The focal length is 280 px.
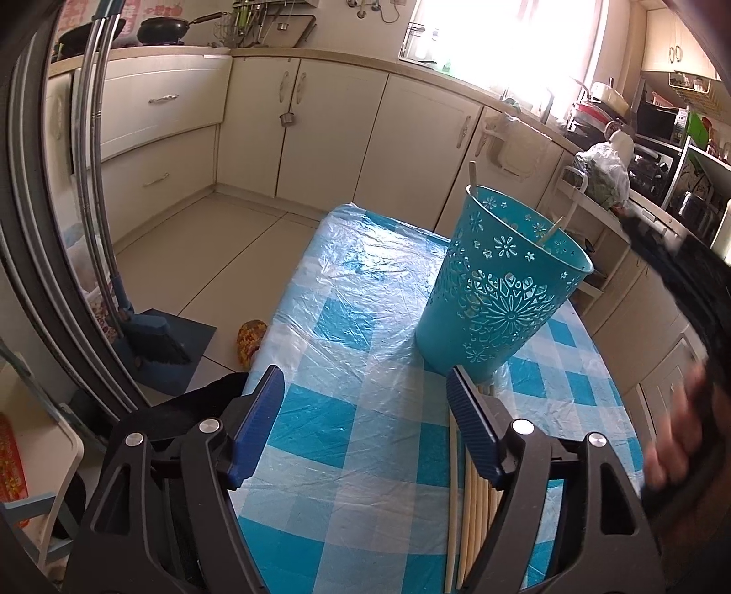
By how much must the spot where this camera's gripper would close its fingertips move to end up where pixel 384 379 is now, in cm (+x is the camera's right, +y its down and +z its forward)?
(1.9, 3.7, 11.0)

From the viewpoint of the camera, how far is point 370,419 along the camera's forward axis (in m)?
0.207

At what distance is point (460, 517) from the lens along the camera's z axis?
5.98 inches

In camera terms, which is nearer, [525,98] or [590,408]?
[590,408]

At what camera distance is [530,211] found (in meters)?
0.246

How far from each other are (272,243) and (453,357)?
983mm

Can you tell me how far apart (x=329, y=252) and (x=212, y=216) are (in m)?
1.046

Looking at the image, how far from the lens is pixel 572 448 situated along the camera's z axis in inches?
2.39

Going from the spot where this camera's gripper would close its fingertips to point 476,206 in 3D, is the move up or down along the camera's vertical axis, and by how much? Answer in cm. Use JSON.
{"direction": "up", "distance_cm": 9.9}

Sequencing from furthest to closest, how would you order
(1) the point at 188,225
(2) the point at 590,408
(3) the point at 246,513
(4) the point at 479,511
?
(1) the point at 188,225
(2) the point at 590,408
(4) the point at 479,511
(3) the point at 246,513

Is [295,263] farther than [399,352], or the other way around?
[295,263]

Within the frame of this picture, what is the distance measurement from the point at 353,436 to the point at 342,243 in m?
0.260

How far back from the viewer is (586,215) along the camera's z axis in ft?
2.894

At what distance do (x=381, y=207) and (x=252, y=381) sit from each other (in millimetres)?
1066

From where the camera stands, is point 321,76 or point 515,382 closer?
point 515,382

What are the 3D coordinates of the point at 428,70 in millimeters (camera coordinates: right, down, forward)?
(358, -1253, 1147)

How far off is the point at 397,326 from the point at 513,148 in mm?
848

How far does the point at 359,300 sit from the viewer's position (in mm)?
307

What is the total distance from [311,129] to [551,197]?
1.010 m

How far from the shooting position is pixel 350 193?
114.9 cm

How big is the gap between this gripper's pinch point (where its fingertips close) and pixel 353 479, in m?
0.098

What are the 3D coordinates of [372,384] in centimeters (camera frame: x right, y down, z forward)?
(0.7, 7.5, 23.3)

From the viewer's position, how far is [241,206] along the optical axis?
1.237 metres

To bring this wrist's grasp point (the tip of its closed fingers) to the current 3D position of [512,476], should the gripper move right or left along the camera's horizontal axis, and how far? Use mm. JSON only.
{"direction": "right", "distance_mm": 40}

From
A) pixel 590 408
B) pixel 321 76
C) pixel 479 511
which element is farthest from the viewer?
pixel 321 76

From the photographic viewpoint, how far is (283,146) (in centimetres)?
106.0

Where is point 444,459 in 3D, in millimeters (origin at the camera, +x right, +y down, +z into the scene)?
(65, 130, 191)
